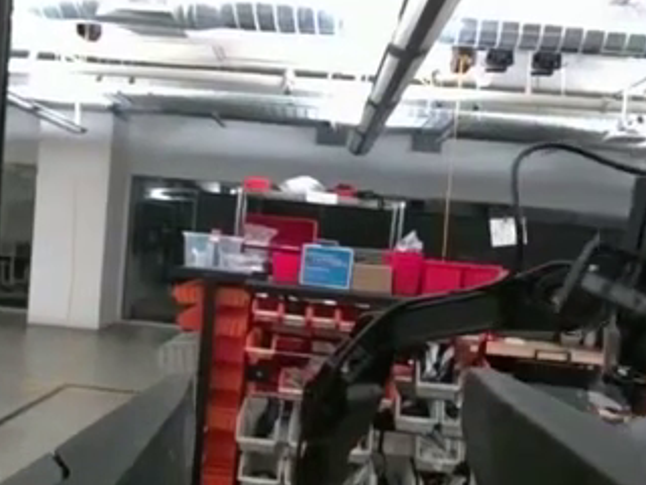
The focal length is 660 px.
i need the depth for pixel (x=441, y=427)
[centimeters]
235.6 cm

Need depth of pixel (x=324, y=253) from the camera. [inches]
93.4 in

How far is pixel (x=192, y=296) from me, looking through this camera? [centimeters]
289.5 cm

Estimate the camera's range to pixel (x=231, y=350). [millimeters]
2683 mm

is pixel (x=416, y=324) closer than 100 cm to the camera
Yep

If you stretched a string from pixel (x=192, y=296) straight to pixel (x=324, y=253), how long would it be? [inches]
32.0 in

